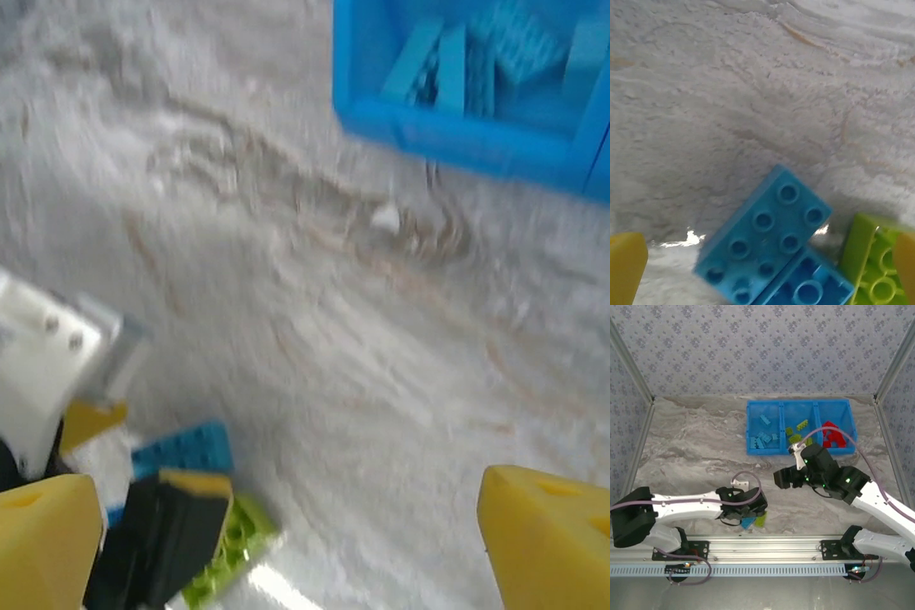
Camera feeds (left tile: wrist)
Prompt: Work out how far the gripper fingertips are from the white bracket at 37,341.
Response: The gap between the jaw tips and the white bracket at 37,341 is about 16 centimetres.

